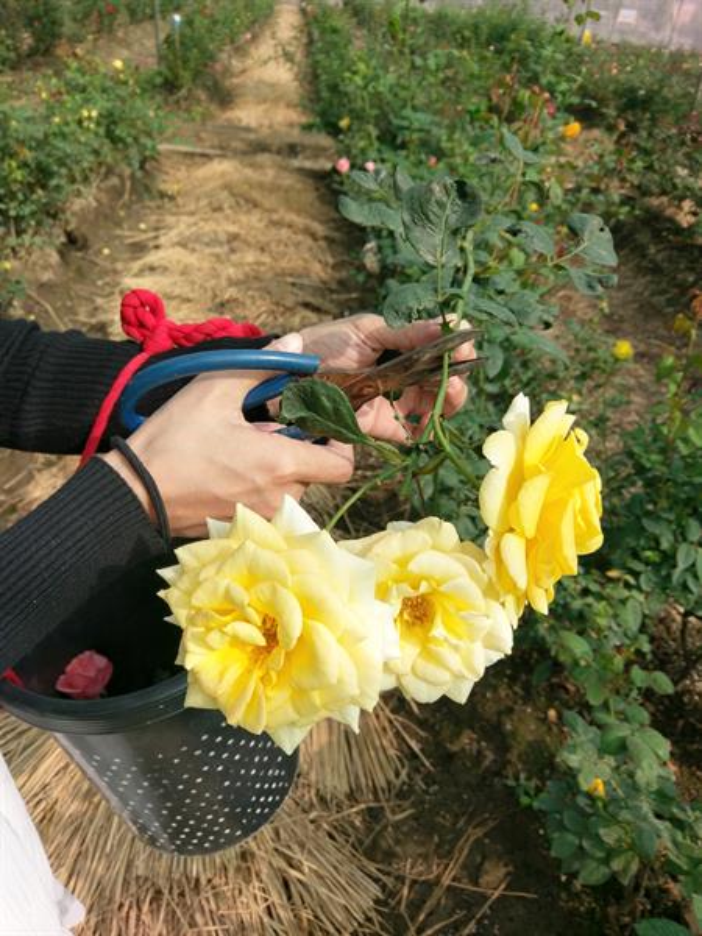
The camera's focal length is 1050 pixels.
Which lies at a shorter distance from the camera: the blue plastic handle near (216, 365) or the yellow rose near (280, 626)? Reply in plain English.
Between the blue plastic handle near (216, 365) and the yellow rose near (280, 626), the one that comes first in depth is the yellow rose.
Between the yellow rose near (280, 626) and the metal scissor blade near (403, 370), what's the distance? A rough figure will do. Reply in plain English.
Straight-line distance, the yellow rose near (280, 626) to the metal scissor blade near (403, 370): 16 cm.
Estimate how far from the lens the metal scissor blade near (403, 370) is. A rough figure will do. Reply in plain English.
By my estimate, the metal scissor blade near (403, 370) is 51 cm from the camera.
How much greater is the camera distance to the point at (60, 432) than to the pruning shears near (304, 367)? A rough figure will do. Reply in plain English.
Subtracting the depth of the pruning shears near (304, 367) from that of the point at (60, 432) gives 22 cm.
Estimate depth: the point at (596, 244). A rough figure will do. Reply in plain English.
The distance between the lens and the point at (596, 244) is 57 cm.
If you stretched a string from the blue plastic handle near (216, 365) straight to the pruning shears near (304, 367), how long would it be? A rough figure will do. Reply in plain English.
A straight line from the blue plastic handle near (216, 365) to the pruning shears near (304, 367) would be 5 cm long.
is the point at (446, 648) further away than 20 cm from cam
yes
